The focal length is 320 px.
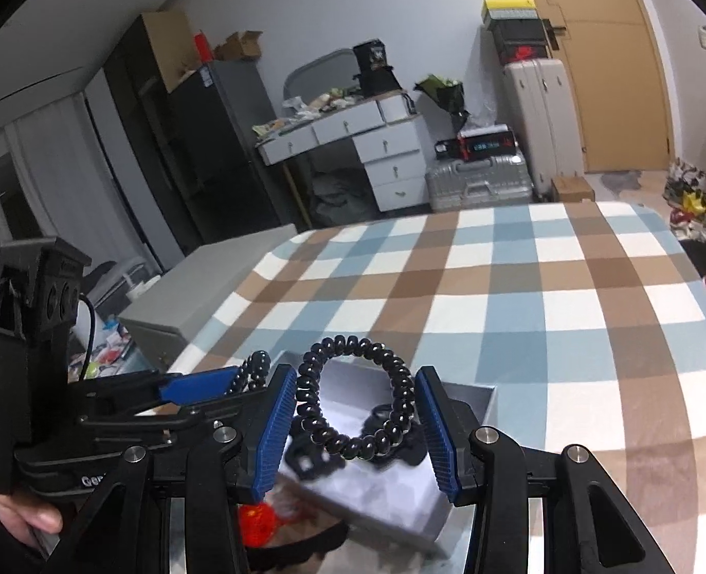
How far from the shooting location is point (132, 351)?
30.49 inches

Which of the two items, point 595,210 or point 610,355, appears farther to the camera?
point 595,210

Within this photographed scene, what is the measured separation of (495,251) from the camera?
402 mm

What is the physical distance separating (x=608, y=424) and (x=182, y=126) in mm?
2518

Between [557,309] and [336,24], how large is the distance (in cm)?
217.9

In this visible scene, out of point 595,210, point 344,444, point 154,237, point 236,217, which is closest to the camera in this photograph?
point 344,444

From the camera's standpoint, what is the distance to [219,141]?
1811 millimetres

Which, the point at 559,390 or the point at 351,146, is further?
the point at 351,146

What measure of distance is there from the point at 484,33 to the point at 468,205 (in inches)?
46.59

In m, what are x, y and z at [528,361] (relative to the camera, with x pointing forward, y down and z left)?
(0.239, 0.065, -0.152)

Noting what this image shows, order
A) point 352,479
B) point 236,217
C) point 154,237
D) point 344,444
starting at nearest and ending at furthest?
1. point 344,444
2. point 352,479
3. point 236,217
4. point 154,237

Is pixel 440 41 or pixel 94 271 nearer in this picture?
pixel 440 41

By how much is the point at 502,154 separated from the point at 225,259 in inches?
45.72

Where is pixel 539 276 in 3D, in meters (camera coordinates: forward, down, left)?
(0.325, -0.012, -0.218)

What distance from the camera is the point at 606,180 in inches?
54.71

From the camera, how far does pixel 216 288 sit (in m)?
0.531

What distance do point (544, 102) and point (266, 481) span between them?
63.72 inches

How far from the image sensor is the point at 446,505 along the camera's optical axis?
162mm

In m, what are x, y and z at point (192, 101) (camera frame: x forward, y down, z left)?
(1.675, -1.255, 1.088)

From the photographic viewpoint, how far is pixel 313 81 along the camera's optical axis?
5.852 feet

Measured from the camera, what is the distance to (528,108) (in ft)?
3.685

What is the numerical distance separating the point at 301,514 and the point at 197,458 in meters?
0.180

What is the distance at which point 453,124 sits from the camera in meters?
1.639
